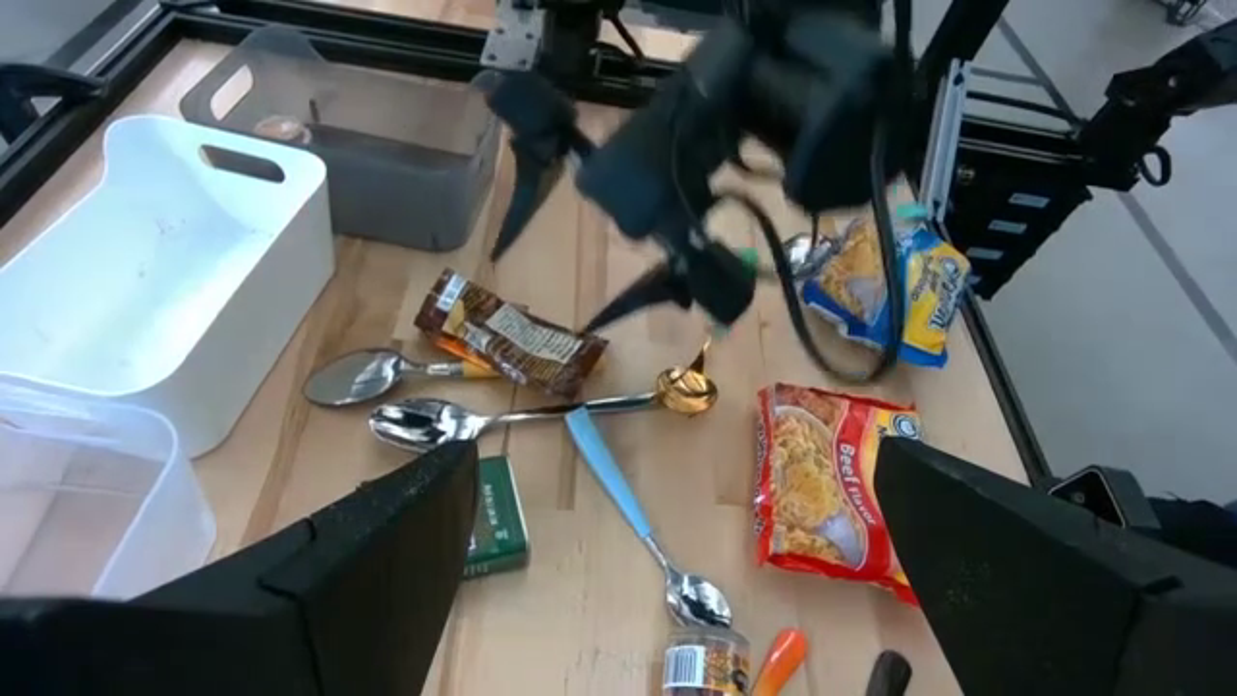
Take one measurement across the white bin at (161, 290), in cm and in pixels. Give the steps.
Real span ≈ 14.6 cm
Opposite edges: (72, 208), (283, 345)
Apparent span = √((283 - 72)² + (345 - 208)²) = 252 px
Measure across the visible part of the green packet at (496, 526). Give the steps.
Real span ≈ 6.0 cm
Opposite edges: (496, 457), (496, 571)
Apparent span = 571 - 457 = 114 px
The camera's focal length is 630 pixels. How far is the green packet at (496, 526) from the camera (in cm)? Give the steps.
Distance = focal length · real span / apparent span = 630 · 6.0 / 114 = 33.2 cm
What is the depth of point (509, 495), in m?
0.34
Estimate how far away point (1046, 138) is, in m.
0.70
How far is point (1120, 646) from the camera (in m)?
0.06
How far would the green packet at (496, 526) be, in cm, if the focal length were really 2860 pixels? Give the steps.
Distance = focal length · real span / apparent span = 2860 · 6.0 / 114 = 150.5 cm
